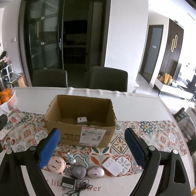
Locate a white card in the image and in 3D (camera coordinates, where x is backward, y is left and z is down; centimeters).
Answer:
(112, 164), at (-28.6, -6.2, 25.4)

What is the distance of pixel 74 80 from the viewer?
2327 mm

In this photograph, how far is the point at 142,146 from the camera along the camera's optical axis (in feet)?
0.235

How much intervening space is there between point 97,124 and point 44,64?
1.651m

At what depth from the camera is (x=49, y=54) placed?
137.6cm

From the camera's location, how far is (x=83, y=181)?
233 millimetres

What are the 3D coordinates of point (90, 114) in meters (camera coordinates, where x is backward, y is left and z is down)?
(-0.430, 0.034, 0.076)

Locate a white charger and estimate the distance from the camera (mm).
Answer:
(82, 120), 404 mm

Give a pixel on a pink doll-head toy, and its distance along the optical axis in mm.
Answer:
[56,164], 244 mm

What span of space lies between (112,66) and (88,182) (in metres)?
1.499

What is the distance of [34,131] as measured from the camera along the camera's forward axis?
0.365 metres

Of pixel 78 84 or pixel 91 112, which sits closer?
pixel 91 112

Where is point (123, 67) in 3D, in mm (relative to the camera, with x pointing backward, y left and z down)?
(-1465, -432, -516)

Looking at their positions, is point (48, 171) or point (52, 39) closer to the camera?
point (48, 171)

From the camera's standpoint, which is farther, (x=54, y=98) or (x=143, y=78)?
(x=143, y=78)

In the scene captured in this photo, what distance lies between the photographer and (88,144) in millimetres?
333

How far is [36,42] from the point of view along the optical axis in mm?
1186

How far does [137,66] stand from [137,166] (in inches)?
59.95

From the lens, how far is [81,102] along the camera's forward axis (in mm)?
390

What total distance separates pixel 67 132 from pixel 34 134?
22.5cm

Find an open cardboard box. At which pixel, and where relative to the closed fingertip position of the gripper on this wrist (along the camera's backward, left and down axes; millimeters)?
(81,132), offset (-155, 45, 67)
